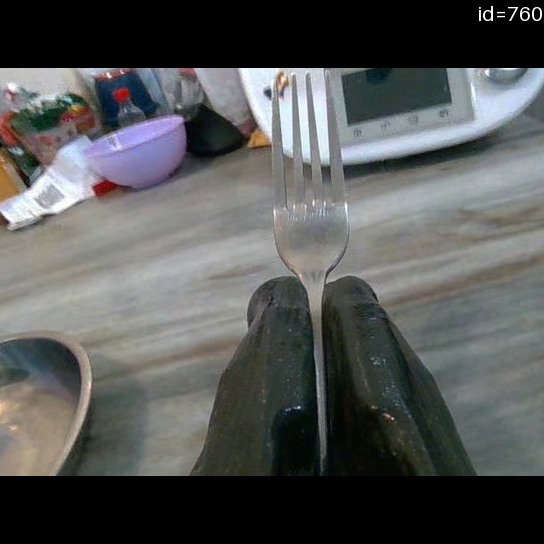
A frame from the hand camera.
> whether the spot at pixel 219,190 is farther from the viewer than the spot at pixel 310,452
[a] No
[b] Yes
b
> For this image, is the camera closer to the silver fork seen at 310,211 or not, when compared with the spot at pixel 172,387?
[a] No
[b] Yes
b
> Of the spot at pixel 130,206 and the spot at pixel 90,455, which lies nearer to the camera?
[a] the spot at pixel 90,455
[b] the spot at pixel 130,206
a
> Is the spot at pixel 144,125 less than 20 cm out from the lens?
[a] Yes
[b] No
b
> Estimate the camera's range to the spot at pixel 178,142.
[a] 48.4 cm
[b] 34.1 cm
a
